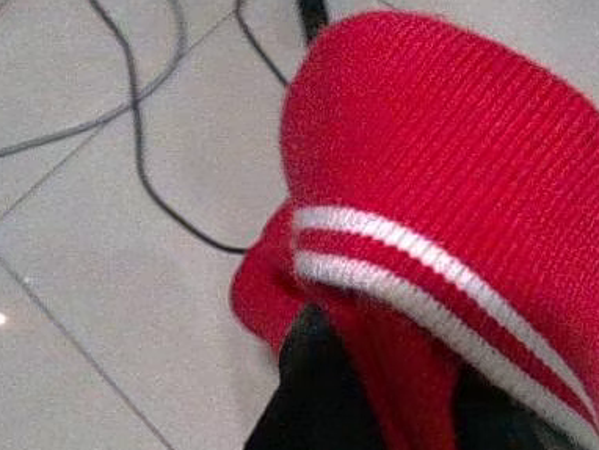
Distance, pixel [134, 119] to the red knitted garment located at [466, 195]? 81.3 centimetres
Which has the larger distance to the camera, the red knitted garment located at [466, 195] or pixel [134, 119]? pixel [134, 119]
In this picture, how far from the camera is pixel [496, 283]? 6.1 centimetres
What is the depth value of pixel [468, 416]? 6.0 centimetres
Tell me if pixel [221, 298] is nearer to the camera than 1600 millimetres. yes
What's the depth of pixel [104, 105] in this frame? 84.8 centimetres
